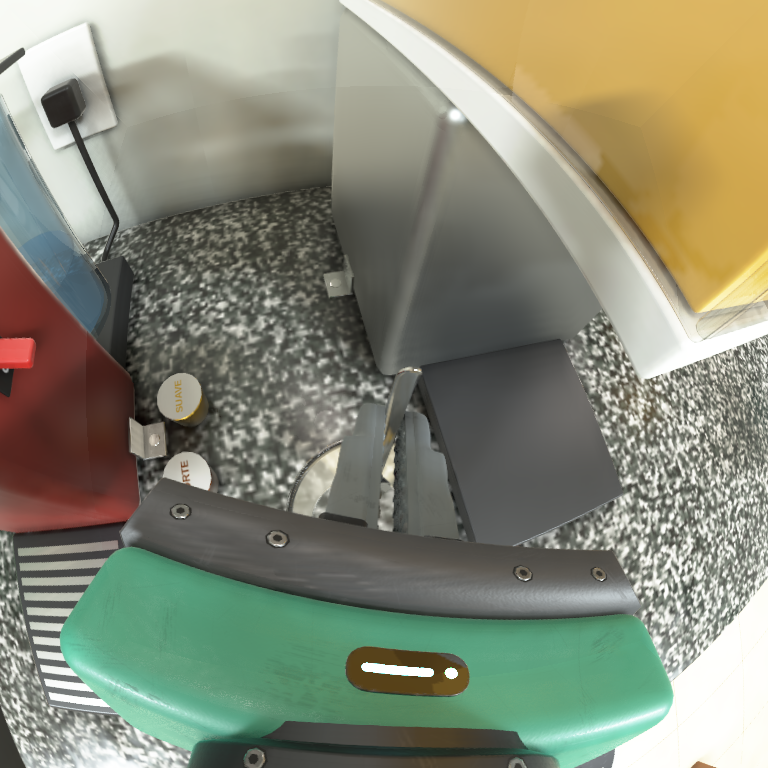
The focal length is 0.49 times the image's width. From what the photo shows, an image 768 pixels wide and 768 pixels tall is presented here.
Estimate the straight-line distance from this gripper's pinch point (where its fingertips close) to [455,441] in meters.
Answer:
0.12

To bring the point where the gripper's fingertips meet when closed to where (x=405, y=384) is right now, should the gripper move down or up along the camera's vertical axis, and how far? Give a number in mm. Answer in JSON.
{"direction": "up", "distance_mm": 19}

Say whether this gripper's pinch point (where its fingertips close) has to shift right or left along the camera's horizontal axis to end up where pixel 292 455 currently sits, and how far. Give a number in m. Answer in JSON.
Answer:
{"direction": "left", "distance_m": 0.069}

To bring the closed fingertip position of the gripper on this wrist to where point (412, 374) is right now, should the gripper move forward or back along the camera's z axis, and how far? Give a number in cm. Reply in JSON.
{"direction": "back", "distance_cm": 3.1}

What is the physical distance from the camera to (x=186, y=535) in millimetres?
61

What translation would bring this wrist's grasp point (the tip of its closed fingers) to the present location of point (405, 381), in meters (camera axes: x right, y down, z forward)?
(0.005, -0.020, -0.026)

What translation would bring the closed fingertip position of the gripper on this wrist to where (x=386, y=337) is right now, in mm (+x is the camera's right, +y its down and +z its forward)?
(-1, -49, 84)

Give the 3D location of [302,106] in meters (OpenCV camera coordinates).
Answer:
(-0.077, -0.263, 0.287)

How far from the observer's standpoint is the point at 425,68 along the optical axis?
10.3 cm

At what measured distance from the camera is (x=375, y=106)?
162 millimetres

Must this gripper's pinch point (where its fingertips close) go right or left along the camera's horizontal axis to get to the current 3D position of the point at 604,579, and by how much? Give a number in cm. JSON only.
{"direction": "right", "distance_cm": 4.8}

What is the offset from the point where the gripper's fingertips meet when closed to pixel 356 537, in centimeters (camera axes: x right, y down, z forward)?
(-0.8, 1.2, -9.2)

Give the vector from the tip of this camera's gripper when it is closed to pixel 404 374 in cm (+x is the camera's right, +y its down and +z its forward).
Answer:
(0.4, -2.2, -3.1)

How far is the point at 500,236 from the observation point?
0.17 meters

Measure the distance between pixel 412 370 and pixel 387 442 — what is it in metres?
0.05

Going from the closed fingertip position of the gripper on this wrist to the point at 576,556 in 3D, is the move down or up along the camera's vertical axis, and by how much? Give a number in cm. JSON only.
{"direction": "down", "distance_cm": 2.2}

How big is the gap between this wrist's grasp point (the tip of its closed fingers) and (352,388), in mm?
133

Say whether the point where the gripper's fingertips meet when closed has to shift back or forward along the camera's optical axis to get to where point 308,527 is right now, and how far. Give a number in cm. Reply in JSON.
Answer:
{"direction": "back", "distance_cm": 9.2}
